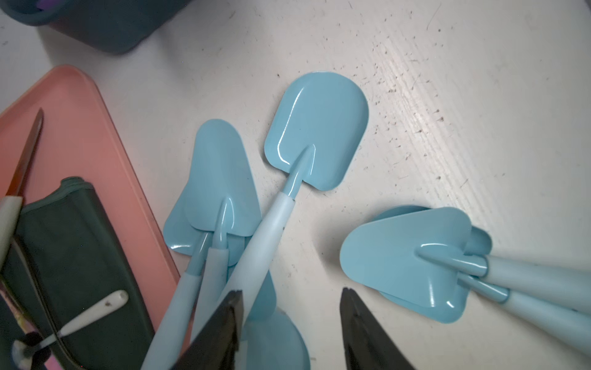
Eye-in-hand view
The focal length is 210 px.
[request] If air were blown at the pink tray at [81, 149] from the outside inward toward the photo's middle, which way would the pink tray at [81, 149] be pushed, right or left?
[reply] right
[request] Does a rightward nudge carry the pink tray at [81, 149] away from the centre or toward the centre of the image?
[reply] toward the centre
